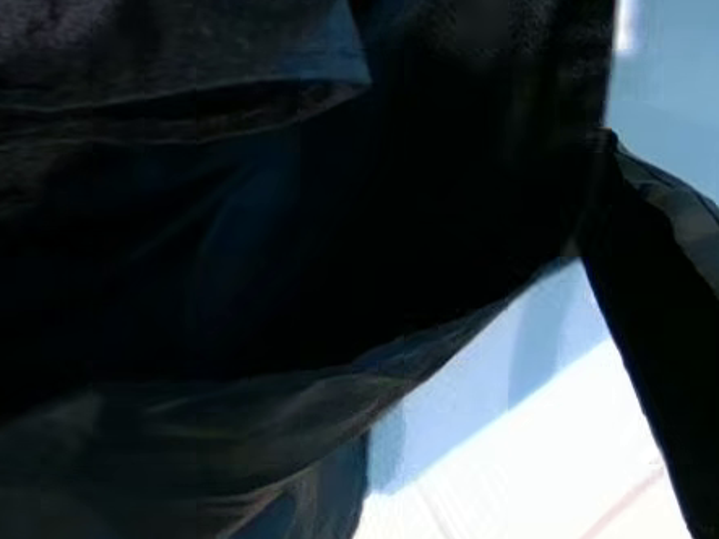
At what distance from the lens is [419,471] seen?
13.40 inches

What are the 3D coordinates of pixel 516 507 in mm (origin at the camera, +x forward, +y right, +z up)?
(341, 44, -71)

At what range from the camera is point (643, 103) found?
28.1 centimetres

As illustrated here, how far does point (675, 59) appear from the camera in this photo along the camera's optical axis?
27.5cm

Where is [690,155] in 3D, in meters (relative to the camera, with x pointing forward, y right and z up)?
(0.286, 0.079, 0.029)

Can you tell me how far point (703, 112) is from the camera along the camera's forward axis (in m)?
0.28

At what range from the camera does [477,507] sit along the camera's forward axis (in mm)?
343

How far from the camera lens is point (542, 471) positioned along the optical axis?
1.095 ft

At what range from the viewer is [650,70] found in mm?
278

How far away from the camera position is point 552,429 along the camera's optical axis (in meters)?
0.33

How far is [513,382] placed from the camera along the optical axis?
0.32m
